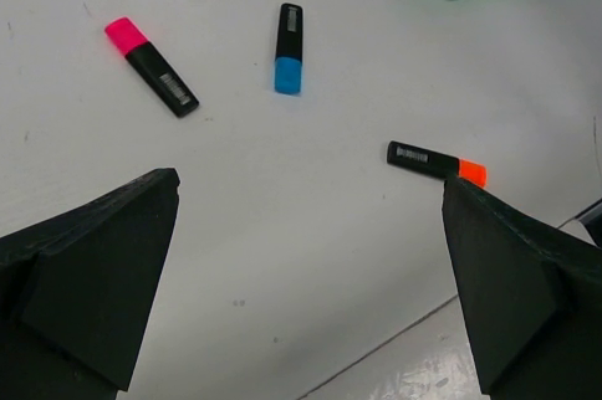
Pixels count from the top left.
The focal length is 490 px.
Prompt: How should I move, left or right, to get my gripper in line with the pink-ended highlighter @ (129,40)?
A) left
B) right
Response: A) left

Prompt: How far off are the gripper fingertips from the orange-ended highlighter @ (419,160)?
A) 62.9 centimeters
B) 115.5 centimeters
C) 34.3 centimeters
D) 212.0 centimeters
Response: C) 34.3 centimeters

Prompt: Is the gripper currently to the right of the blue-ended highlighter @ (290,30), so that it must move left?
A) No
B) Yes
Response: B) Yes

Prompt: 54 centimeters forward along the gripper axis — would that still leave it short of the pink-ended highlighter @ (129,40)?
A) No
B) Yes
Response: A) No

Prompt: Looking at this photo, what's the depth of the blue-ended highlighter @ (290,30)?
A) 49.4 centimeters
B) 9.6 centimeters
C) 28.6 centimeters
D) 16.6 centimeters
Response: A) 49.4 centimeters

